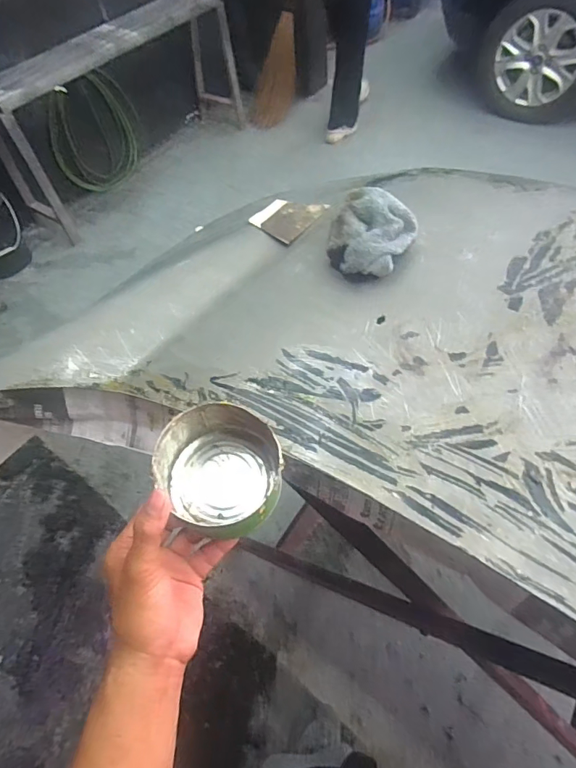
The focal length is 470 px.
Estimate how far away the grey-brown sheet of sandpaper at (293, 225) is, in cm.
84.5
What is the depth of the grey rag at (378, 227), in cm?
71.2
